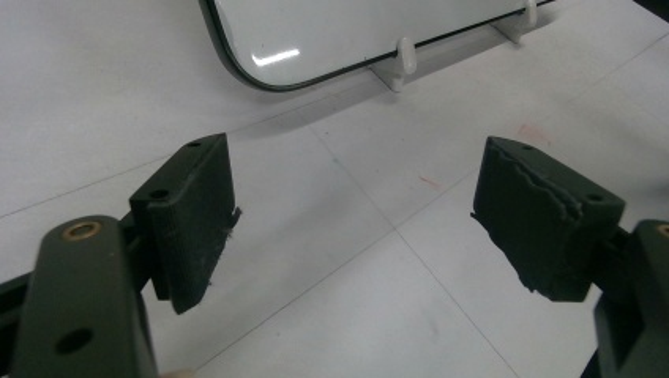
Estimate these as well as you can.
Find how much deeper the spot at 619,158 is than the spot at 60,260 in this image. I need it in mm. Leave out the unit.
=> 209
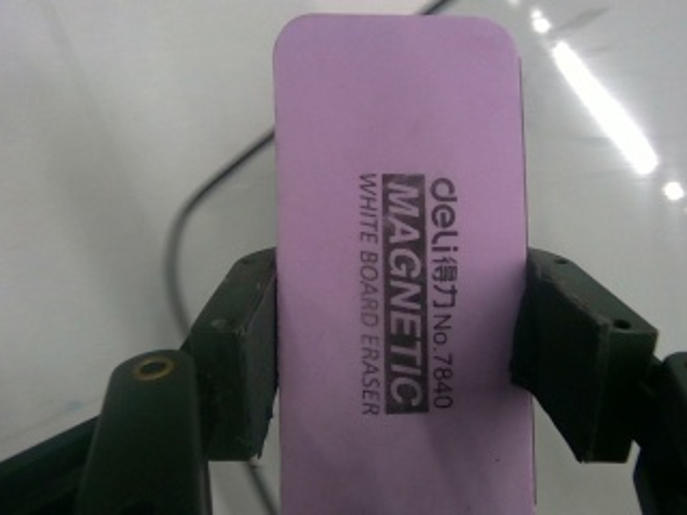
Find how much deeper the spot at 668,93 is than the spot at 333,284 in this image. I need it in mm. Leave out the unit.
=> 239
